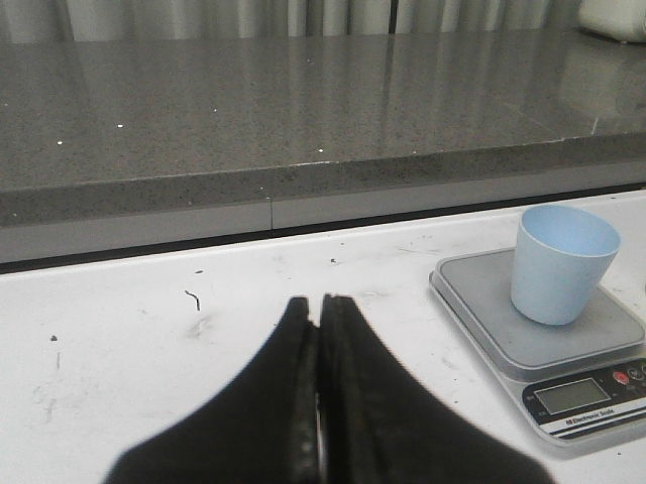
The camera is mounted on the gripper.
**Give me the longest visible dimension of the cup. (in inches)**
3.9 in

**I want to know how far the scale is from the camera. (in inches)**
15.5 in

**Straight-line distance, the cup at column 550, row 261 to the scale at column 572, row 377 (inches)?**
3.8 in

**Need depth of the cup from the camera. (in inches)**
14.9 in

